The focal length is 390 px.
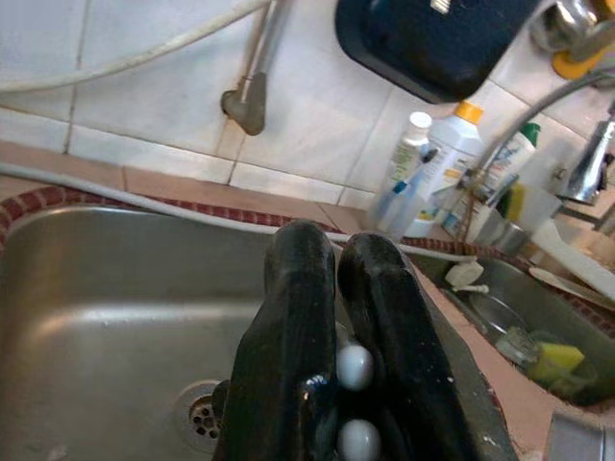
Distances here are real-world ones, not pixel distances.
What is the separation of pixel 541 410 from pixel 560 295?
0.47 m

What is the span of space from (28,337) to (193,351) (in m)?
0.17

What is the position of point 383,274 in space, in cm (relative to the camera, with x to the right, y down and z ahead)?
(1.4, 0.8, 7.4)

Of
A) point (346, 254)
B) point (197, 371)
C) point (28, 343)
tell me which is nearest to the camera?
point (346, 254)

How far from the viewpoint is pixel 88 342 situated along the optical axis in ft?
1.38

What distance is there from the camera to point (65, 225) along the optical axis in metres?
0.36

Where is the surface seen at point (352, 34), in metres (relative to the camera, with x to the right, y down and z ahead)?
(0.051, -0.239, 0.467)

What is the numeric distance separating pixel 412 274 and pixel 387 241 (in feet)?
0.05

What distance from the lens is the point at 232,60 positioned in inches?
17.50

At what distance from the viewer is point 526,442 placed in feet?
1.09

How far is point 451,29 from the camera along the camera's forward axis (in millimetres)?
489

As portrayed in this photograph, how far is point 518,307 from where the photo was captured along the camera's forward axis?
811mm

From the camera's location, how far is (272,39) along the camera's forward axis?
0.44 m

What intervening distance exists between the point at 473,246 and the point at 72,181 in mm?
685

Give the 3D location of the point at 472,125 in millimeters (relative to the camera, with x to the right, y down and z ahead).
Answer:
(249, -162, 592)

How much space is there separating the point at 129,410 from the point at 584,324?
773mm

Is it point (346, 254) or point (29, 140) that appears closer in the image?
point (346, 254)

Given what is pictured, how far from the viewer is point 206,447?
0.39 meters

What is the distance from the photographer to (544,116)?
740 mm

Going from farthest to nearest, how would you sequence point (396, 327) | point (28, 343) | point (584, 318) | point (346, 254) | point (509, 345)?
point (584, 318)
point (509, 345)
point (28, 343)
point (346, 254)
point (396, 327)

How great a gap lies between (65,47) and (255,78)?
18.2 centimetres

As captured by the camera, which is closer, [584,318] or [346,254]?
[346,254]

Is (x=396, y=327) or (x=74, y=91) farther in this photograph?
(x=74, y=91)
